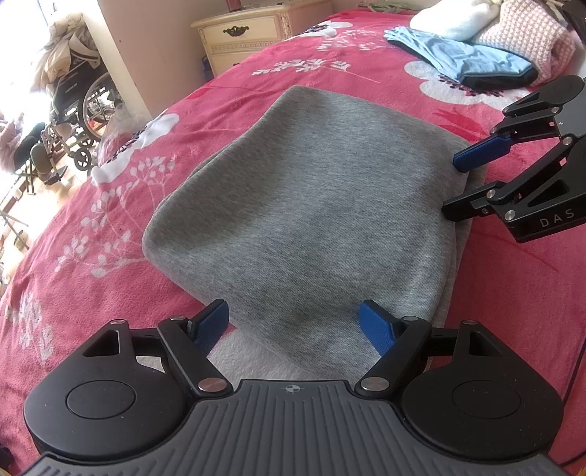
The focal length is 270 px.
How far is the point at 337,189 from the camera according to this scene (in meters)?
0.199

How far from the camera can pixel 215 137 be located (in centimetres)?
33.8

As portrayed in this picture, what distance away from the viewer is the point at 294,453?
43 mm

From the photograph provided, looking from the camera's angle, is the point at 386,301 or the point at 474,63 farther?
the point at 474,63

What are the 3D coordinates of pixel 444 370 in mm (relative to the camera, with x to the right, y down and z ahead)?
(43, 37, 63)

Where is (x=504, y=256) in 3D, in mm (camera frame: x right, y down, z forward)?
(176, 13, 179)

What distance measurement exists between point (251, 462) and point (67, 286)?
12.44 inches

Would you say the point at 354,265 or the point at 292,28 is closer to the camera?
the point at 354,265

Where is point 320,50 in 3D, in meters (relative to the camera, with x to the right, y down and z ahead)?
(0.056, -0.403, 0.479)

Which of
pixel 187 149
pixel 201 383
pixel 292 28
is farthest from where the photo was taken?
pixel 292 28

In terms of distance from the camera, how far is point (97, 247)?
25.8cm

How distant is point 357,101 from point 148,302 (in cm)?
27.4

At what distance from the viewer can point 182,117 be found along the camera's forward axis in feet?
1.289

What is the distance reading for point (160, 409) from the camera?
5.0 centimetres

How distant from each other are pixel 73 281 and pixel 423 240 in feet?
1.127

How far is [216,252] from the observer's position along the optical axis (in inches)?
7.41

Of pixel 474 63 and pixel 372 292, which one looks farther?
pixel 474 63

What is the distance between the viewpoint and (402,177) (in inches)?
7.50

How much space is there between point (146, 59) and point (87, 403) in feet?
4.831

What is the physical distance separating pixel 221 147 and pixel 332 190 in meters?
0.190

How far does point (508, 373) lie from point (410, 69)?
0.513 metres

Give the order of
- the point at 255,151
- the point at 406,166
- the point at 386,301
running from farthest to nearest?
the point at 255,151 → the point at 406,166 → the point at 386,301

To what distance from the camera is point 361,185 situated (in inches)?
7.71
